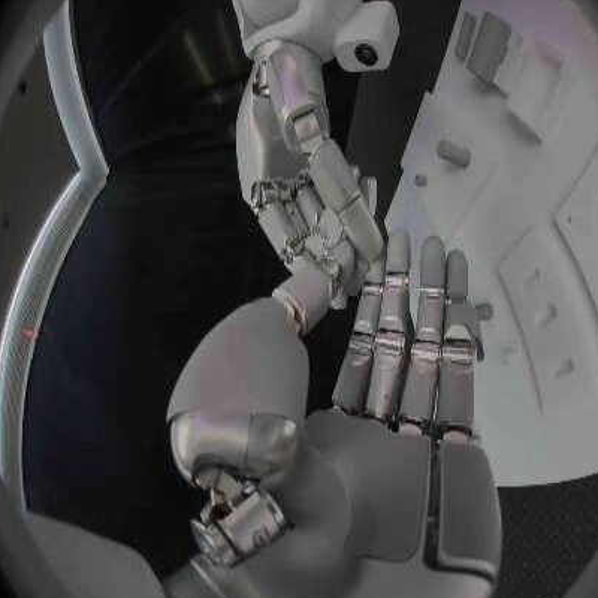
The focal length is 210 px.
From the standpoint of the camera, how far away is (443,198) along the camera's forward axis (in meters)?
0.189

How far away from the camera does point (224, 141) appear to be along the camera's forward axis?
1.114 m

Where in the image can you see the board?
(559, 236)

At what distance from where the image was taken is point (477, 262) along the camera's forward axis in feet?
0.511

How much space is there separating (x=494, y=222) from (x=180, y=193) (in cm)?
132.8

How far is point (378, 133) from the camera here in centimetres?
36.9

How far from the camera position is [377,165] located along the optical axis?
397 mm

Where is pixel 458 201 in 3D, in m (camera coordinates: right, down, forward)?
(0.171, -0.087, 0.166)

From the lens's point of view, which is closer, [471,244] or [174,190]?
[471,244]

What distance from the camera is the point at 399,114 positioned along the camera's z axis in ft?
0.902

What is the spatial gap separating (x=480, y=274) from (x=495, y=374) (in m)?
0.084

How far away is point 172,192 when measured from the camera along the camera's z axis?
1.026 m

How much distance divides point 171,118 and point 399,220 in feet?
4.412

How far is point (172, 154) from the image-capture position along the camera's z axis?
1.110 m

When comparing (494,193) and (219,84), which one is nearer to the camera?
(494,193)

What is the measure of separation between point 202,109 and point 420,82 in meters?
1.189

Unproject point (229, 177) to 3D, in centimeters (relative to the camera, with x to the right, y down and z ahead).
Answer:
(-41.8, -56.6, 107.8)

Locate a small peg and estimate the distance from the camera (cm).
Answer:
[455,154], 13.9 cm

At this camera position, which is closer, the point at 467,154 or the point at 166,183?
the point at 467,154
